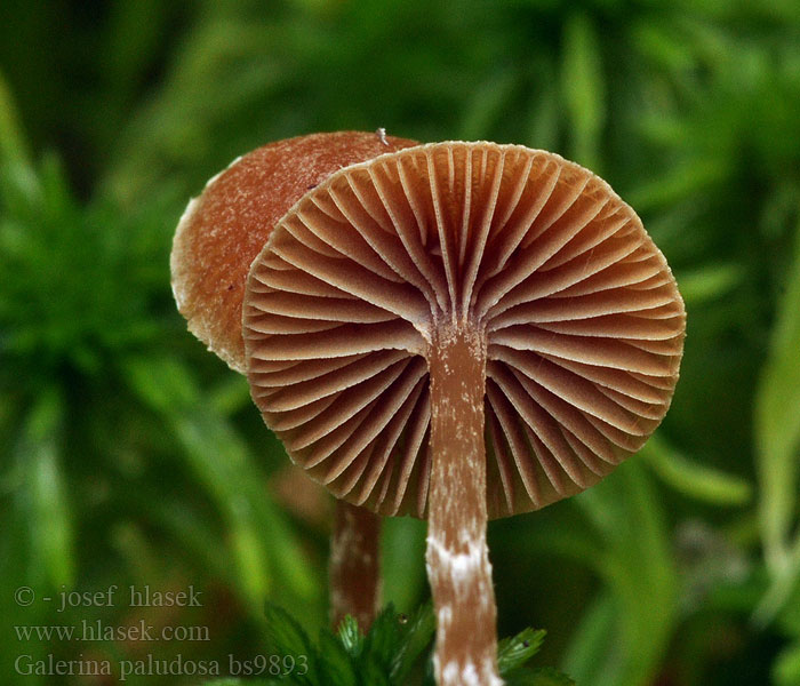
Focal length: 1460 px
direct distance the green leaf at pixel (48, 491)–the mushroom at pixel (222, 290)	4.0 centimeters.
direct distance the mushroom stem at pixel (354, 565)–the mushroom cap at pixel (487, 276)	1.8 centimeters.
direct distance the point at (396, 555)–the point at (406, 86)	4.2 centimeters.
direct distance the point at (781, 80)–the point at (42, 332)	5.6 centimeters.
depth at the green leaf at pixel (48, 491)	10.1 centimeters.
